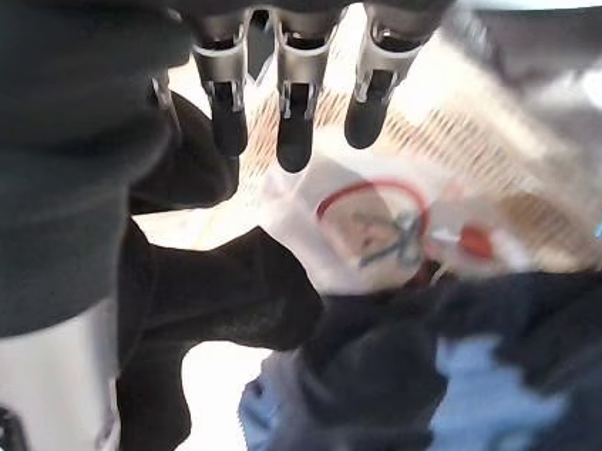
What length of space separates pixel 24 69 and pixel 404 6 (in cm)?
6.3

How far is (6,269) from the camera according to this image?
6.1cm

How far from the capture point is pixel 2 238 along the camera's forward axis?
2.29 inches

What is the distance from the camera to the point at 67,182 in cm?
5.9

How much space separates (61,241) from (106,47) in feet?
0.094

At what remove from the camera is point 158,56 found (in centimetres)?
6.1

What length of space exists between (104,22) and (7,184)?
0.024 meters

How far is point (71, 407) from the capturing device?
3.18 inches

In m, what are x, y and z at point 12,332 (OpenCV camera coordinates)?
(-0.047, 0.017, 0.067)

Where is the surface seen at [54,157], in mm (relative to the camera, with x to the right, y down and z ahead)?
(-33, -9, 57)

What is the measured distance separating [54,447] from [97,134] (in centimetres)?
6.8

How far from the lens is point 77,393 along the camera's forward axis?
8.0 centimetres

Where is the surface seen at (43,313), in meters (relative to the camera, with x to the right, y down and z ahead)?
(-0.042, 0.014, 0.067)

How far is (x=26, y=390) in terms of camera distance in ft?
0.244

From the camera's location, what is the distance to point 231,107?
165 millimetres

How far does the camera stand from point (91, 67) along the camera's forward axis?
2.11 inches
